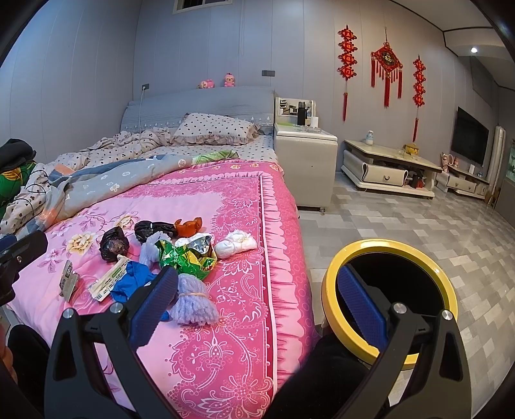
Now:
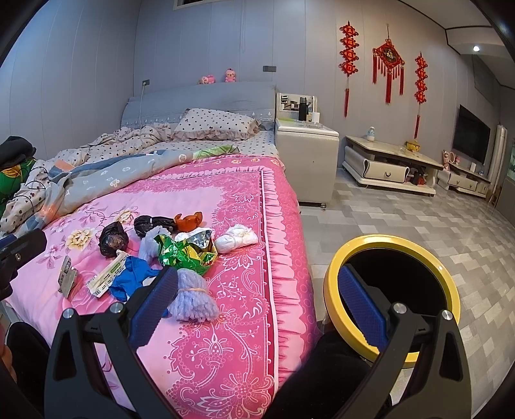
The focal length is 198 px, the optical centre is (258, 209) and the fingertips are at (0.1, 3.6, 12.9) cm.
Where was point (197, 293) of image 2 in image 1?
[198, 297]
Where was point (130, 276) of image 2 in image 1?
[131, 281]
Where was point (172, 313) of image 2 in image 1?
[172, 317]
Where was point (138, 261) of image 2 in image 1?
[139, 266]
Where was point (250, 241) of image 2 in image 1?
[249, 246]
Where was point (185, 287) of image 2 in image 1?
[185, 292]
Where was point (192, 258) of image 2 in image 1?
[192, 263]
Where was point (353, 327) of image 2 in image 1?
[351, 330]
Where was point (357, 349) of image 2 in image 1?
[354, 352]
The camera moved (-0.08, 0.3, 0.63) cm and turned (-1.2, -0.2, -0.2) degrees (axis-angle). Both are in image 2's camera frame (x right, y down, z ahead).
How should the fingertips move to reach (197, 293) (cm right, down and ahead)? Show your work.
Same point in image 1: (198, 297)
Lens distortion: too large to triangulate
Depth ~ 22.1 cm
Right of the camera ~ -7.5 cm
Down from the camera ~ 10.3 cm
Offset = (right, down, depth) - fingertips = (-7.5, 10.3, 22.1) - (0.1, 3.6, 12.9) = (-7.6, 6.7, 9.2) cm
Would closing now pinch that exact spot? no
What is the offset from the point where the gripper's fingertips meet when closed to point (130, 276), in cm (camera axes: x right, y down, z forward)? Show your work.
Same point in image 1: (131, 281)
Lens distortion: too large to triangulate
Depth ~ 24.4 cm
Right of the camera ~ -19.7 cm
Down from the camera ~ 10.3 cm
Offset = (right, down, depth) - fingertips = (-19.7, 10.3, 24.4) - (0.1, 3.6, 12.9) = (-19.8, 6.7, 11.5) cm
Would closing now pinch that exact spot? no
